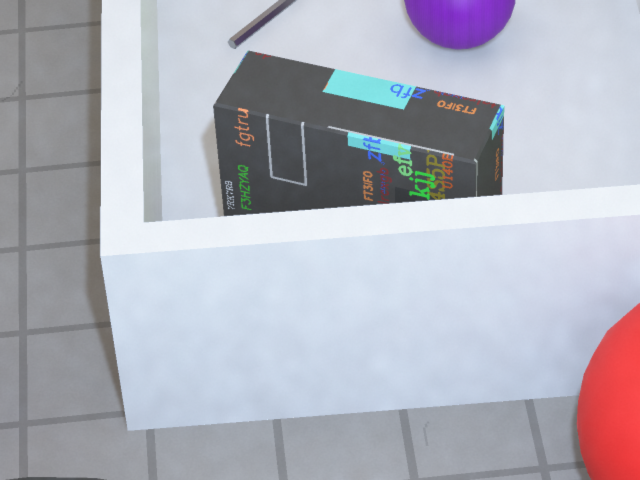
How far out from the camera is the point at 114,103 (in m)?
0.663

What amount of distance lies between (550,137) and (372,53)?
0.253 feet

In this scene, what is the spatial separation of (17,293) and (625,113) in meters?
0.218

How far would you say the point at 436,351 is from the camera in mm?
653

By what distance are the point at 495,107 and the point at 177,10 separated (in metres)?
0.193

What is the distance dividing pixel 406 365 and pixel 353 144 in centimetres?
6.8

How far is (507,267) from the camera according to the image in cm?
63.0

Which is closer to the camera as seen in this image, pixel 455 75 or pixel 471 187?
pixel 471 187

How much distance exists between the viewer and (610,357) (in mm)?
600

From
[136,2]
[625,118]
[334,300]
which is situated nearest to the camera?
[334,300]

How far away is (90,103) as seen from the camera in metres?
0.779

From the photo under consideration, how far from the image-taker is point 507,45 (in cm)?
78.8

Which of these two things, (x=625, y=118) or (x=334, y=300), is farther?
(x=625, y=118)

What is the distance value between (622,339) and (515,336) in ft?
0.181

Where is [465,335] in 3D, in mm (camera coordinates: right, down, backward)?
(43, 28, -649)

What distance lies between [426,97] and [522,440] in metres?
0.107

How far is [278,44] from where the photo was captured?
2.603 ft

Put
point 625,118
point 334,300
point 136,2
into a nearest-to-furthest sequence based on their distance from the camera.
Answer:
point 334,300
point 136,2
point 625,118

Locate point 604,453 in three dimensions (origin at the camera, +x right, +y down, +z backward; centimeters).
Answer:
(7.7, 5.8, -59.6)

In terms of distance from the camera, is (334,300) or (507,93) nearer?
(334,300)

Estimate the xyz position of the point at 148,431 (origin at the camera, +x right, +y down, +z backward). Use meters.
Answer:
(-0.052, 0.058, -0.668)

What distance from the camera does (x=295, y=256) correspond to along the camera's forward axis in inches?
24.46

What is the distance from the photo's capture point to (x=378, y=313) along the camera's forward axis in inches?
25.20
